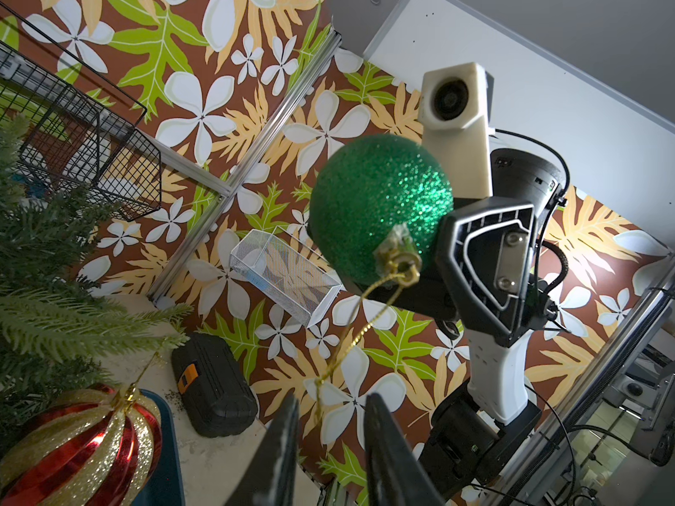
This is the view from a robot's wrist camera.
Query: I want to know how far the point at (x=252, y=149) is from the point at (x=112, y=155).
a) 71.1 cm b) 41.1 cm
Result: b)
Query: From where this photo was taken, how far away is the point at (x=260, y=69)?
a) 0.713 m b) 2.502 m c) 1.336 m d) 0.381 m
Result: a)
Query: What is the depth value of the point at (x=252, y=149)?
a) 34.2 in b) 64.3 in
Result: a)
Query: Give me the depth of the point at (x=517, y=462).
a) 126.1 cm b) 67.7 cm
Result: b)
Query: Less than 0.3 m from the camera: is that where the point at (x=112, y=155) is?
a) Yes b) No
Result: b)
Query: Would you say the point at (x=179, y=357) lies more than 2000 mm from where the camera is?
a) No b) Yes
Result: a)
